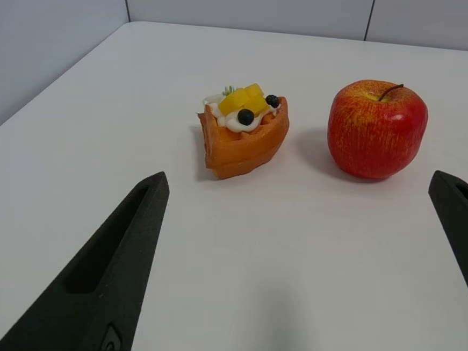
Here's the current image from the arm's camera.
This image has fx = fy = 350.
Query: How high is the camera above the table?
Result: 180 millimeters.
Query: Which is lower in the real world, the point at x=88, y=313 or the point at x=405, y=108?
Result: The point at x=405, y=108.
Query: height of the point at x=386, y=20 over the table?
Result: 34 millimeters.
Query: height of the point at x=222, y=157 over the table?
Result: 25 millimeters.
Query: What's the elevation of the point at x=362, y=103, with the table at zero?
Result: 65 millimeters.
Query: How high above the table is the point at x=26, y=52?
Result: 37 millimeters.
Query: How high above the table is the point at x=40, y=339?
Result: 115 millimeters.
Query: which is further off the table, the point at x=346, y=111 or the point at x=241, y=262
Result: The point at x=346, y=111.
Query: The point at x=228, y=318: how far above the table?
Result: 0 millimeters.
